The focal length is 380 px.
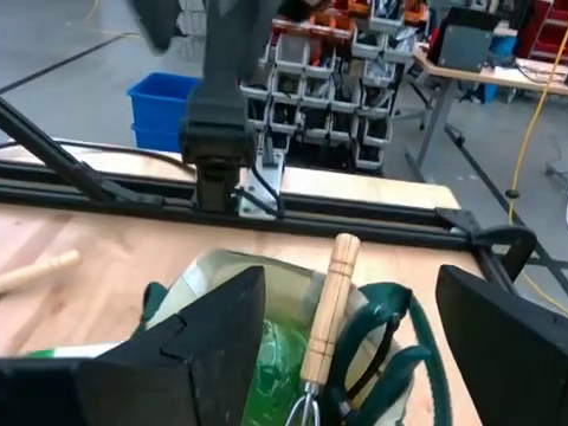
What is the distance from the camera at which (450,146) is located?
3076 millimetres

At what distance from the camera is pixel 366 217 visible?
21.96 inches

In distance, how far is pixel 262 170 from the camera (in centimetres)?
60.0

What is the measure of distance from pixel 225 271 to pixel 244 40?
0.470 feet

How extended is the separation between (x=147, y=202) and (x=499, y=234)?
47.5 cm

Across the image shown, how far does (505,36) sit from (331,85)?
2.916 m

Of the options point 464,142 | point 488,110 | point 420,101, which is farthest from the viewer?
point 488,110

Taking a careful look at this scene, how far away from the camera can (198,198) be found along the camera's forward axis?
0.510 metres

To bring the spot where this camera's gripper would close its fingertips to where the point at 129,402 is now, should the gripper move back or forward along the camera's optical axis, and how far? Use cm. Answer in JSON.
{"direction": "back", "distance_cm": 6.3}

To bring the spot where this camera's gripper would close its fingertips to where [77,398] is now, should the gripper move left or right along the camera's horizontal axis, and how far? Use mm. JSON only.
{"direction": "left", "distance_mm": 38}

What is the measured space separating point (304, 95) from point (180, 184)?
1588mm

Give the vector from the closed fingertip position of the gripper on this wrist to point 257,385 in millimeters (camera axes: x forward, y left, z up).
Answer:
(118, 34, -83)

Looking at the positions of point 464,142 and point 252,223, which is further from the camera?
point 464,142

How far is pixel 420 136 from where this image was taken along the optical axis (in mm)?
3072

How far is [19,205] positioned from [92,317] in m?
0.230

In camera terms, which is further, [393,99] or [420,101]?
[420,101]

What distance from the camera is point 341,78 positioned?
6.611 feet

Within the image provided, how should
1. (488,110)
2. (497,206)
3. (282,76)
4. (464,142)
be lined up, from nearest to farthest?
(282,76) → (497,206) → (464,142) → (488,110)

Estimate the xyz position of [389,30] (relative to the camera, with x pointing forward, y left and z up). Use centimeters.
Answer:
(180.6, -51.2, 88.3)

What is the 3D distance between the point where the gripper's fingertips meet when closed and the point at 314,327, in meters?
0.139

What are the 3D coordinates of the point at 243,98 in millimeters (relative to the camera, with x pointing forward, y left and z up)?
(459, 48, 136)

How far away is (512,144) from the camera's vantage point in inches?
128.20

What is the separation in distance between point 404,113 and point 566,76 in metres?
1.375

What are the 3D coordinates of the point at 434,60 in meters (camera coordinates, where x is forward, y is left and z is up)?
(1.883, -0.767, 0.773)

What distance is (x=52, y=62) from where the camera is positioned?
10.920 feet

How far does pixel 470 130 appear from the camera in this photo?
3.419m

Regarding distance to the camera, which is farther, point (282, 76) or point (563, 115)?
point (563, 115)
